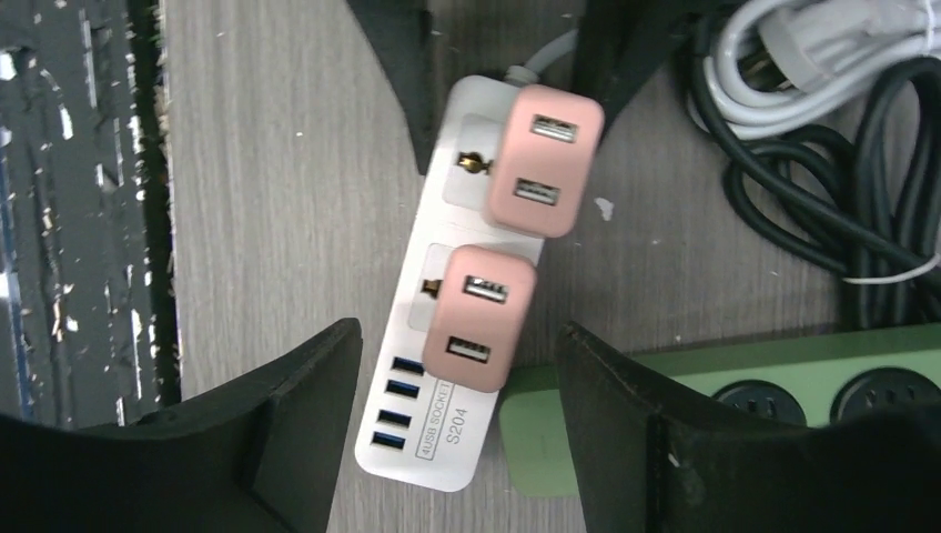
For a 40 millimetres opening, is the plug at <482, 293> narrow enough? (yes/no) yes
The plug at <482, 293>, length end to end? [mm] Roughly 40 millimetres at its longest.
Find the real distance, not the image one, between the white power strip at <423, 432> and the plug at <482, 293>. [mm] About 78 millimetres apart.
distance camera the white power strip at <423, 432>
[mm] Somewhere near 187 millimetres.
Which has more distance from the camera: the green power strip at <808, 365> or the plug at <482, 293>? That would be the green power strip.
